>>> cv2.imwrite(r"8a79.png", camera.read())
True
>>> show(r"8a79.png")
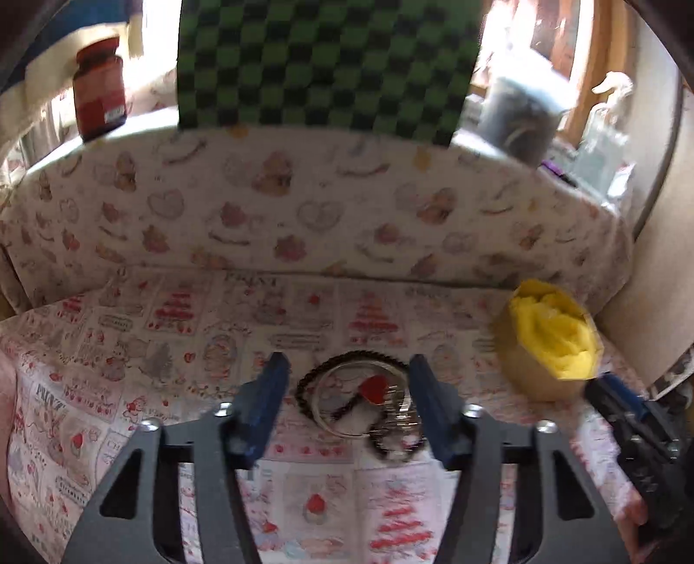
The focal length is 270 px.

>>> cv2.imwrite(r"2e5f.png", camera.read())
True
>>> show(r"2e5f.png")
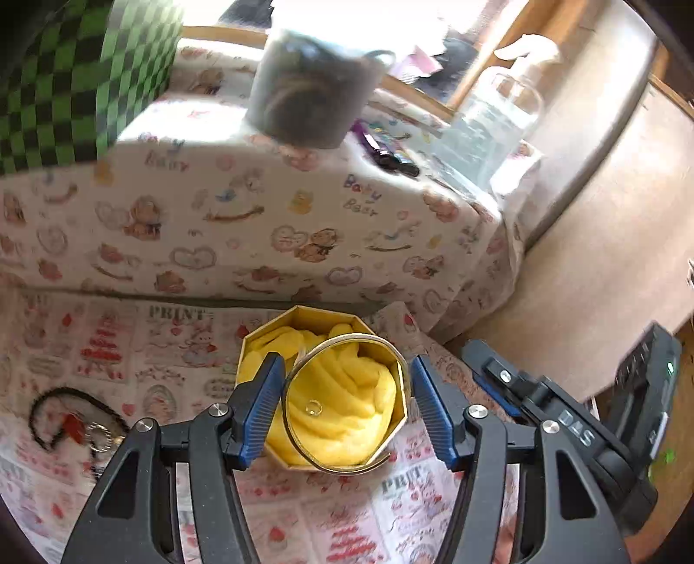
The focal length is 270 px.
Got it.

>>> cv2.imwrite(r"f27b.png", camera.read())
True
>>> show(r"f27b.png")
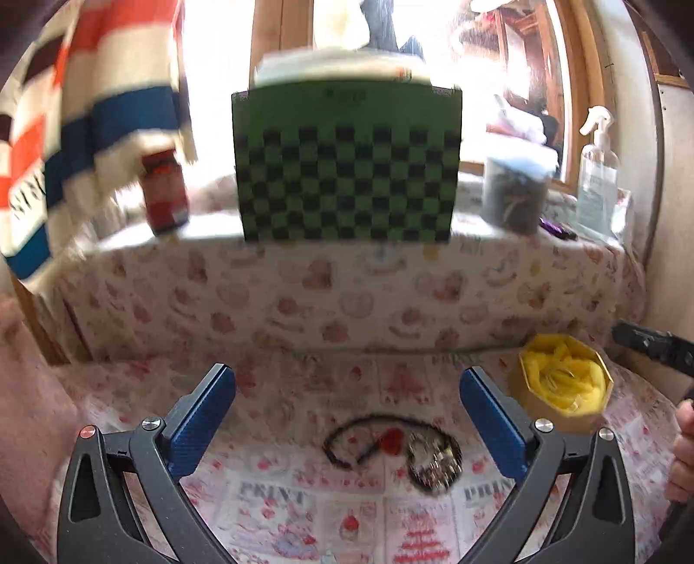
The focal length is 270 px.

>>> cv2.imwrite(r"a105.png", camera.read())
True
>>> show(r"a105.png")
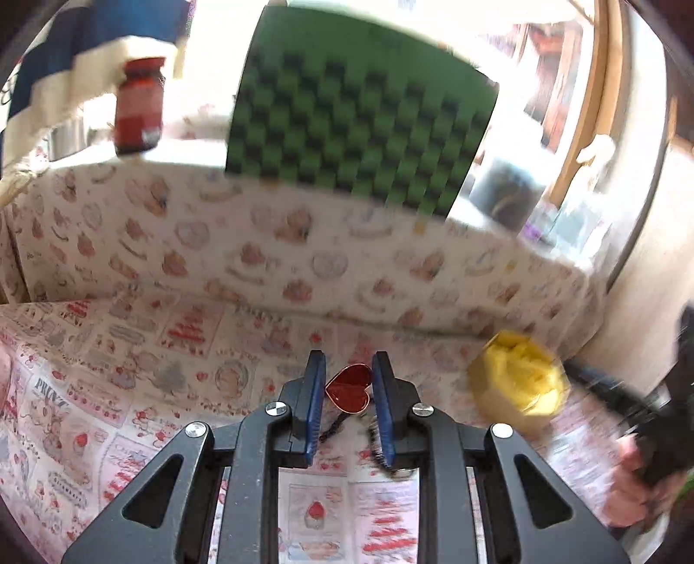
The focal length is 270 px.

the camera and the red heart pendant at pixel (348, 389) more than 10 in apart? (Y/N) N
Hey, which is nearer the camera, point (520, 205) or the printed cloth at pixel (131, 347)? the printed cloth at pixel (131, 347)
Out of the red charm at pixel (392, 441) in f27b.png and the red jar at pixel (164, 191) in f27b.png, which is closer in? the red charm
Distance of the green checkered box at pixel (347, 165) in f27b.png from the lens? 7.0 in
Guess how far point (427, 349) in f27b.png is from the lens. 12.0 in
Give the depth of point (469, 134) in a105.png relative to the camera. 6.0 in
